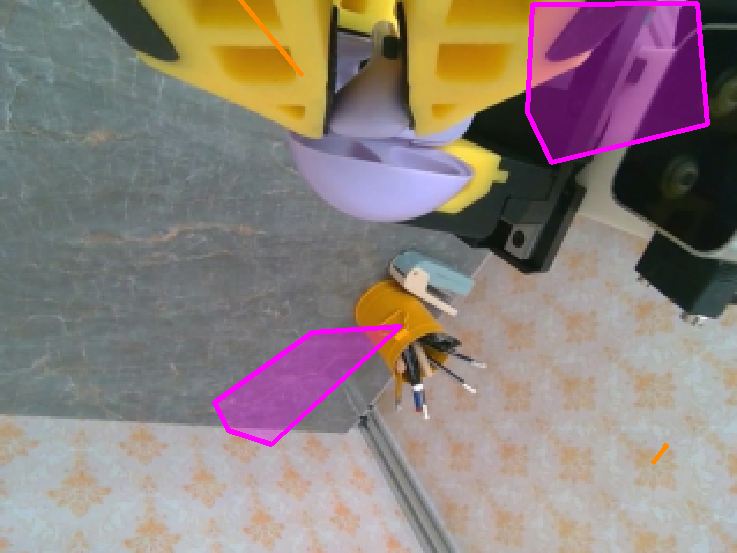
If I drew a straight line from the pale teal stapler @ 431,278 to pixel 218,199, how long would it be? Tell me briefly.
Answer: About 12.1 in, straight-line.
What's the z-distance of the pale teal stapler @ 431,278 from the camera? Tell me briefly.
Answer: I'd say 24.8 in.
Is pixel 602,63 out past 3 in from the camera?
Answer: yep
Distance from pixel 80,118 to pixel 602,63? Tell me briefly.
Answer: 15.6 in or so.
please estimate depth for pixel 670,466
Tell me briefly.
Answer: About 21.3 in from the camera.
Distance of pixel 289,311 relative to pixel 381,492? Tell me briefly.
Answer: Somewhere around 15.3 in.
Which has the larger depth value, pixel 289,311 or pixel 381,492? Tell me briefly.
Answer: The farther one is pixel 381,492.
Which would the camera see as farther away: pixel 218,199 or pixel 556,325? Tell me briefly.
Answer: I'd go with pixel 556,325.
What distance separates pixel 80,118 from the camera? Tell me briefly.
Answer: About 14.5 in.
